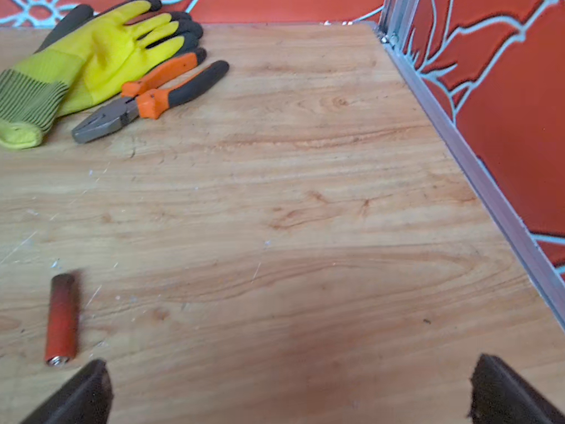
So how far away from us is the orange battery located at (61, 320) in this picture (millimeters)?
220 mm
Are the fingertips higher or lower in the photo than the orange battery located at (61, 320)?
lower
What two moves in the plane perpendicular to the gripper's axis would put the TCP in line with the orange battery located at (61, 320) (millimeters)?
139 mm to the left and 86 mm down
